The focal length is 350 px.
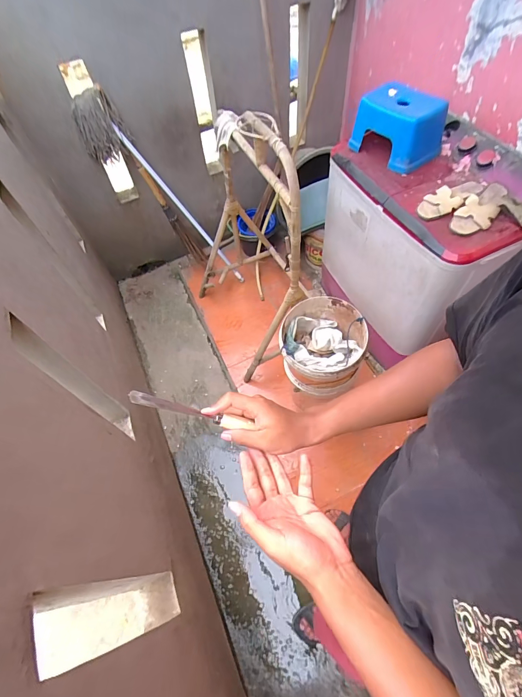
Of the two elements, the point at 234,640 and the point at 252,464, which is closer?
the point at 252,464

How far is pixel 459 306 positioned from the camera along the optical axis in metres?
0.460

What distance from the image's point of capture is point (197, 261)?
2171mm

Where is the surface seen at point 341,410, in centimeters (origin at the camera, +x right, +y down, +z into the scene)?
(11.6, 8.9, 49.8)

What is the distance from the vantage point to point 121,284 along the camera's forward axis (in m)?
2.111

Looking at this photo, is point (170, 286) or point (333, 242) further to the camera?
point (170, 286)

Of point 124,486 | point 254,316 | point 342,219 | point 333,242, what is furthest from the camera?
point 254,316

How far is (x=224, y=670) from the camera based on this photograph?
41.13 inches

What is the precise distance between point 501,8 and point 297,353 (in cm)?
134.2

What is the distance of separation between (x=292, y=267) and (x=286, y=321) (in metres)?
0.197

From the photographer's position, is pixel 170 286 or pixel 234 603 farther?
pixel 170 286

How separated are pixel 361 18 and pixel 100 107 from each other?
1.745 m

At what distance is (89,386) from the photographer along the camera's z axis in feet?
3.286

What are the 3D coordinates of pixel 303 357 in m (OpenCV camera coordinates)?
(0.160, 0.036, 1.311)

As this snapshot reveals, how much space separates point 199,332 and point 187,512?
3.099 feet

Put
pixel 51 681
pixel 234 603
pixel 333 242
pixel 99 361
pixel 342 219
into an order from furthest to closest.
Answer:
pixel 333 242
pixel 342 219
pixel 234 603
pixel 99 361
pixel 51 681

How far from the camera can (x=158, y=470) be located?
129.9 centimetres

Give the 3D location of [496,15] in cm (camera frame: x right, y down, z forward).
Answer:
(79.9, -112.9, 117.6)

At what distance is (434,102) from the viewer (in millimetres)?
1155

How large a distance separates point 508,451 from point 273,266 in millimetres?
1942

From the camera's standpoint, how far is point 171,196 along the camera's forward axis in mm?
1737

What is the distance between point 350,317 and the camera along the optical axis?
1.306 m

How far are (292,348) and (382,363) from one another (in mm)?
603
